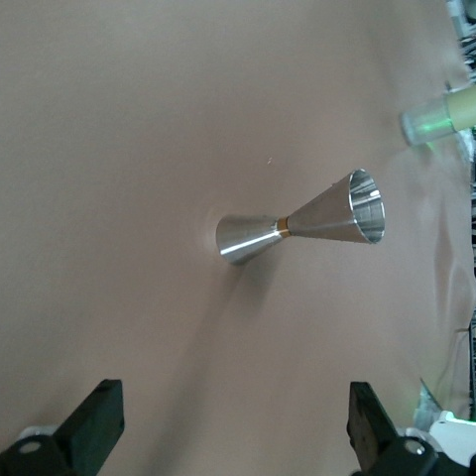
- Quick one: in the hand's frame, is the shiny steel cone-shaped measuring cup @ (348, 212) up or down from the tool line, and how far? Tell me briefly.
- The gripper should go 0.074 meters up.
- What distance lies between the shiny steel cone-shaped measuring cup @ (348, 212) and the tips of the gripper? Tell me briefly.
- Something like 0.108 meters.
